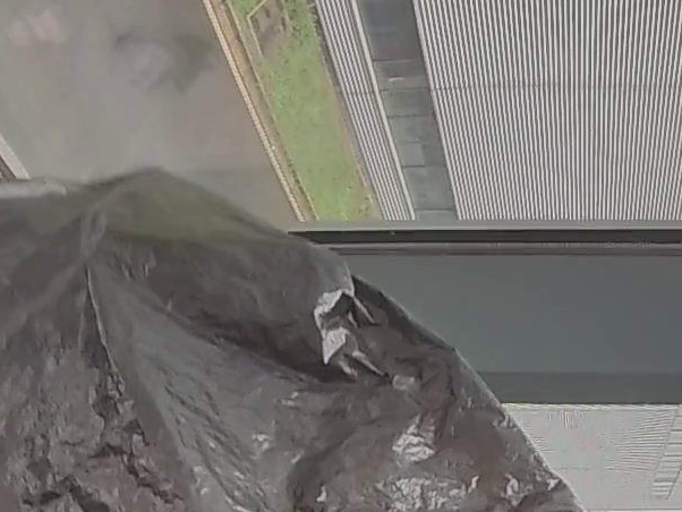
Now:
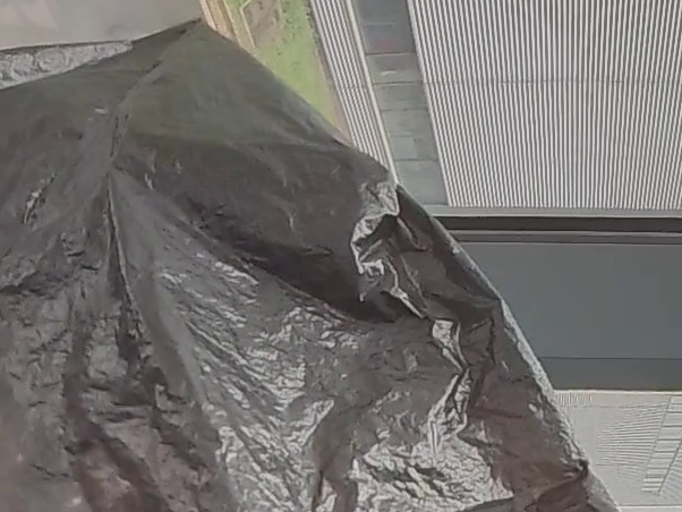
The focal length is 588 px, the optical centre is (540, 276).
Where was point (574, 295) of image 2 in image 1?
[585, 302]
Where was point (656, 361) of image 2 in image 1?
[668, 369]
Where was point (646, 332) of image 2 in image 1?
[657, 339]
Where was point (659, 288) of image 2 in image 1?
[671, 295]
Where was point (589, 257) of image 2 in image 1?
[599, 264]
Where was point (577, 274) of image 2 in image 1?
[587, 282]
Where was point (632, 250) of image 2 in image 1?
[643, 257]
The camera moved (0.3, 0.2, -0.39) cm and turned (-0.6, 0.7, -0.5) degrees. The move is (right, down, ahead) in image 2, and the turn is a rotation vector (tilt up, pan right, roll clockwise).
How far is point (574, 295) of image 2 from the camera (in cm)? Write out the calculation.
In image 1: (585, 302)
Lens distortion: small
Without the rotation = (585, 302) rotated by (0.6, -0.7, 0.5) degrees = (578, 296)
Shift in x = 578 - 574 = 4 px, too small to triangulate
Depth by eye ≈ 58.2 cm
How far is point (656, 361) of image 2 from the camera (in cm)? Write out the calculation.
In image 1: (668, 369)
Lens distortion: small
Without the rotation = (668, 369) rotated by (0.6, -0.7, 0.5) degrees = (660, 364)
Shift in x = 660 - 656 = 4 px, too small to triangulate
Depth by eye ≈ 55.3 cm
